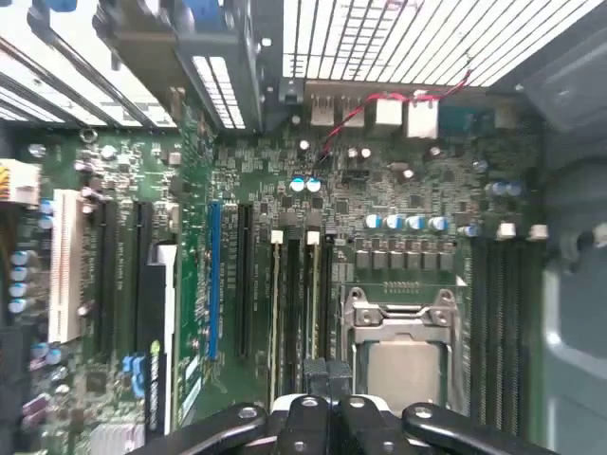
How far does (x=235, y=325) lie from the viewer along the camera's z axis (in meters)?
0.227

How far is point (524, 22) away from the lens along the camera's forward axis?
14.1cm

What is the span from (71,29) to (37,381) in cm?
19.9

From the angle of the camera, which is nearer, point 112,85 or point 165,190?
point 112,85

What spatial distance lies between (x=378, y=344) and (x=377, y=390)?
27mm

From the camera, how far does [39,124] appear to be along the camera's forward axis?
21.7cm

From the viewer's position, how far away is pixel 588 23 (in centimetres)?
14.0

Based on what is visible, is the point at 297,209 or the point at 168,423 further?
the point at 297,209

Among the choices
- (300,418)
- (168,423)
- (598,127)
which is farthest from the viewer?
(598,127)

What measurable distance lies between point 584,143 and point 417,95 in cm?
9.4

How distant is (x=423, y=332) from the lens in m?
0.226

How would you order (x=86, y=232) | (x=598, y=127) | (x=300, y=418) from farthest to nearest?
(x=86, y=232), (x=598, y=127), (x=300, y=418)

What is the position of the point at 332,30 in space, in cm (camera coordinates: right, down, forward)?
(1.2, -8.1, 15.0)

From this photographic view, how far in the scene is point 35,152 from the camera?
223mm

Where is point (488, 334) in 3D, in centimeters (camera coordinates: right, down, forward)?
(11.7, 6.3, 23.3)

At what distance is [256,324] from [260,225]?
6.0 cm

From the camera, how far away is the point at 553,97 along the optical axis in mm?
177

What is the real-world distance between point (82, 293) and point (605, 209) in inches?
11.55

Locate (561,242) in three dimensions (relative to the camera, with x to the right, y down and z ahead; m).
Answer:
(0.156, 0.006, 0.224)

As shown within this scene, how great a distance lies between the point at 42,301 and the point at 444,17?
25.3 cm

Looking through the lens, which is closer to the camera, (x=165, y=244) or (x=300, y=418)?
(x=300, y=418)

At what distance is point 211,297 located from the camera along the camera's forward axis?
217 millimetres

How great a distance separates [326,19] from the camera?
0.142 meters
